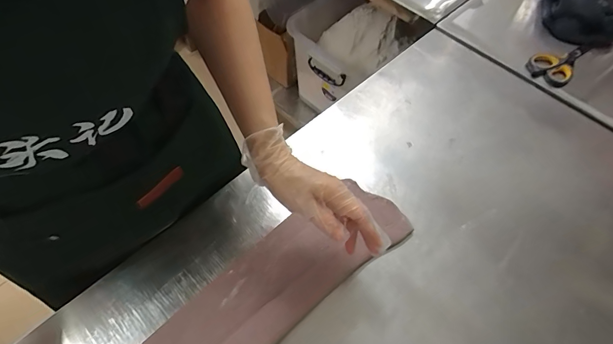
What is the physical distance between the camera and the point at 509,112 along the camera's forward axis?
0.618 metres

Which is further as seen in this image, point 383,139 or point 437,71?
point 437,71

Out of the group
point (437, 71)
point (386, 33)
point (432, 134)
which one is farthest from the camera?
point (386, 33)

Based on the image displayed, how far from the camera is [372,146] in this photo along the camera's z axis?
606 mm

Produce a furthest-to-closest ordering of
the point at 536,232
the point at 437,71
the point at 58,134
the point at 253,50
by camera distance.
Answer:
the point at 437,71
the point at 536,232
the point at 253,50
the point at 58,134

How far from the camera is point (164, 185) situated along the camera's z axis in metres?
0.434

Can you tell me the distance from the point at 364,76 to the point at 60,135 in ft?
3.619

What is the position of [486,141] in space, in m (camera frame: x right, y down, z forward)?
(0.282, -0.048, 0.596)

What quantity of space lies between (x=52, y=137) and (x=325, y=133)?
404mm

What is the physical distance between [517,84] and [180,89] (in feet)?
1.979

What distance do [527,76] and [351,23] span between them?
0.757m

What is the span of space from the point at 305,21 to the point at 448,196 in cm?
92.2

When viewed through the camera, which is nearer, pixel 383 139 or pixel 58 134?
pixel 58 134

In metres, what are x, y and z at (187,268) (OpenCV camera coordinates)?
(-0.159, 0.129, 0.484)

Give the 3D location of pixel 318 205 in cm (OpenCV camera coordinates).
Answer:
(1.2, 3.5, 38.9)

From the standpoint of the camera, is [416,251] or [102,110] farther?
[416,251]

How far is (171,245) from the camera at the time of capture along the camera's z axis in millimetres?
498

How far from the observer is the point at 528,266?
1.727ft

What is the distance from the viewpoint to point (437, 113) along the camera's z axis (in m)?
0.626

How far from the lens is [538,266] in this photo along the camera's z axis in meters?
0.528

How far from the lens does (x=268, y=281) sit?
47.6cm

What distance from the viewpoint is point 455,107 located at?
0.629 meters

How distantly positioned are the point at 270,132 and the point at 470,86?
0.432 m
